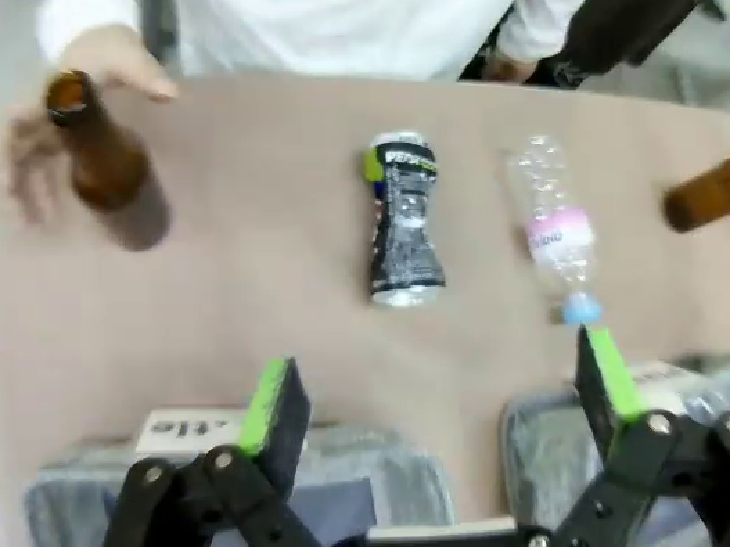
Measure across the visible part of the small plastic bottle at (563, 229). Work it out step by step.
Physical size ≈ 5.5 cm
Edges: (528, 241), (587, 221)
Size in pixels = sqrt((587 - 528)^2 + (241 - 221)^2) = 62 px
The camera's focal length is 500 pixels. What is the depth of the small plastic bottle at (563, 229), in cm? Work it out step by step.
Distance = focal length * physical size / size in pixels = 500 * 5.5 / 62 = 44.4 cm
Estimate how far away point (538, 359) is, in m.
0.426
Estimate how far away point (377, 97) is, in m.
0.455
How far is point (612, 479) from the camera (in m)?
0.077
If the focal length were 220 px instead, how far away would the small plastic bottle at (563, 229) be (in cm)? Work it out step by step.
Distance = focal length * physical size / size in pixels = 220 * 5.5 / 62 = 19.5 cm
